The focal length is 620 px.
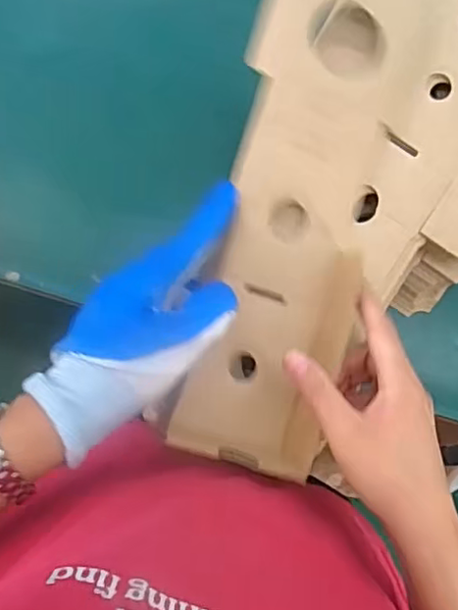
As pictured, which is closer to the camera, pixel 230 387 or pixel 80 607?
pixel 80 607

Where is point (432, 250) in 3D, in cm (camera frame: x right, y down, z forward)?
(15.9, -4.2, 47.3)

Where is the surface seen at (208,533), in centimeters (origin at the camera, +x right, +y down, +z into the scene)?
(-1.0, 11.1, 29.8)

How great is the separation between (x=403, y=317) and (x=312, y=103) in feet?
0.674

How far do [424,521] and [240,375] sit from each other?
15.4cm

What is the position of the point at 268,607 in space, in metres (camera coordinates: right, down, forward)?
(0.017, 0.131, 0.263)

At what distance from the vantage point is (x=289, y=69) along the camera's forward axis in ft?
1.408

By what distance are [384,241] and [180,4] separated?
298 millimetres

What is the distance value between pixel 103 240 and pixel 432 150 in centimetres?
28.4

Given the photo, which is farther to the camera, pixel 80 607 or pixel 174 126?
pixel 174 126

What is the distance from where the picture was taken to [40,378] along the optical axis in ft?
1.138

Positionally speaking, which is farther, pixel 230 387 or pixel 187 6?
pixel 187 6

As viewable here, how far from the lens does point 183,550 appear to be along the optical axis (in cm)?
27.8

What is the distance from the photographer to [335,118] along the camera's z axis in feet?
1.443

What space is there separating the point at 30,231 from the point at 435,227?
33.0 cm

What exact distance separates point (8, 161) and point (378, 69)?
31.5cm

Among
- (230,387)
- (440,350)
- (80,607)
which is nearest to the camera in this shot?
(80,607)

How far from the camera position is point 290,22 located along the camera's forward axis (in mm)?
430

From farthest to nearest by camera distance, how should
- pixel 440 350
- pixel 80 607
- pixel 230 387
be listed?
pixel 440 350 > pixel 230 387 > pixel 80 607

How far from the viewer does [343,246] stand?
1.453 ft

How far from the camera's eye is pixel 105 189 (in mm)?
554

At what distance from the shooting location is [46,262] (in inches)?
20.88

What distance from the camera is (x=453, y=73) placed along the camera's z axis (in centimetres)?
45.9
